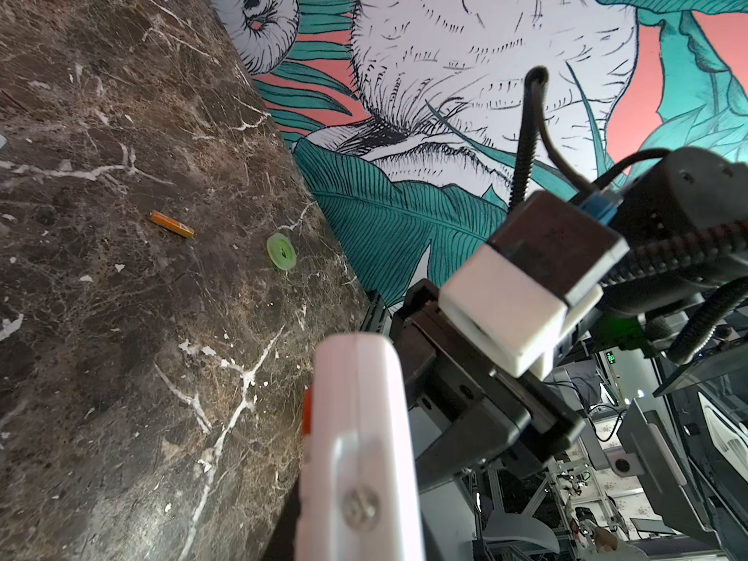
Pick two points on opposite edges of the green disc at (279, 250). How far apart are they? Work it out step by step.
Actual span ≈ 5.2 cm
Edge pixels: (272, 235), (289, 269)
Span in the image = sqrt((289 - 272)^2 + (269 - 235)^2) = 38 px
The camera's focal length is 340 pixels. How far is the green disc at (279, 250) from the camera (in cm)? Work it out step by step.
Depth = focal length * actual span / span in the image = 340 * 5.2 / 38 = 46.5 cm
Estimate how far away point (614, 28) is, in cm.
54.9
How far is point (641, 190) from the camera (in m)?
0.157
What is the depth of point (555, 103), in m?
0.603
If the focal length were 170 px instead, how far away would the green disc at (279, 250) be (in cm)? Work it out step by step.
Depth = focal length * actual span / span in the image = 170 * 5.2 / 38 = 23.3 cm
